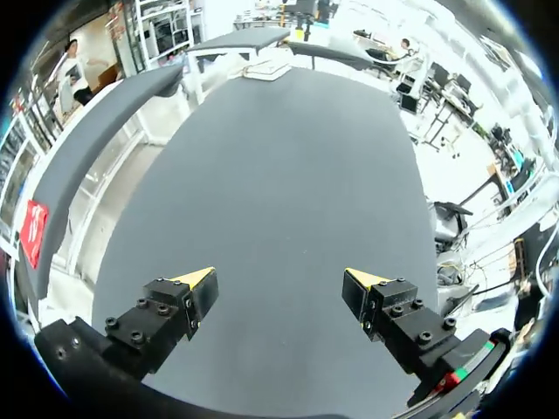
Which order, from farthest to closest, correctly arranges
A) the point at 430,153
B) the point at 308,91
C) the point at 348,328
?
the point at 430,153, the point at 308,91, the point at 348,328

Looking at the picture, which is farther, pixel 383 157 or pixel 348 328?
pixel 383 157

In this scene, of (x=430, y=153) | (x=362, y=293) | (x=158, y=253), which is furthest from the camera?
(x=430, y=153)

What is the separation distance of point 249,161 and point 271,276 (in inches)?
9.54

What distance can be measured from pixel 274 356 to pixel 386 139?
1.962ft

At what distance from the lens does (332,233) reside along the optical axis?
1.036 ft

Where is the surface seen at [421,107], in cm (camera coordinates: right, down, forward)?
(167.7, -118.3, 145.1)

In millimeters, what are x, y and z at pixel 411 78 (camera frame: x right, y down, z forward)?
(3141, -3060, 2695)

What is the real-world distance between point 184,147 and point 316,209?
1.164 ft

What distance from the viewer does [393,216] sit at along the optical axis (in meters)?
0.34

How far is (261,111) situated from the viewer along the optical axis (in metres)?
0.49

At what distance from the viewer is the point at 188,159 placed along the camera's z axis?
38.9 cm

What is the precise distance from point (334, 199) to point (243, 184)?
0.592 ft

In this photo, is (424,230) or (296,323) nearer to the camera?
(296,323)

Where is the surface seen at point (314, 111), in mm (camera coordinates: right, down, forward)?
(105, -293, 499)

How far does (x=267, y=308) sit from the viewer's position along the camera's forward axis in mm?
252

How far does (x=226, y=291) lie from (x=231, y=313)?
1.42 inches

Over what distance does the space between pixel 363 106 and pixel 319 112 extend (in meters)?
0.21

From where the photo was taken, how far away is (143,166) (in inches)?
52.52

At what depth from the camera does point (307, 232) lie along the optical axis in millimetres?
315

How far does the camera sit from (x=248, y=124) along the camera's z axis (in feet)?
1.49

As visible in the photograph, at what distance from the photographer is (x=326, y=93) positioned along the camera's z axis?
0.57 m

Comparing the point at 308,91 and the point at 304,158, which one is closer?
the point at 304,158
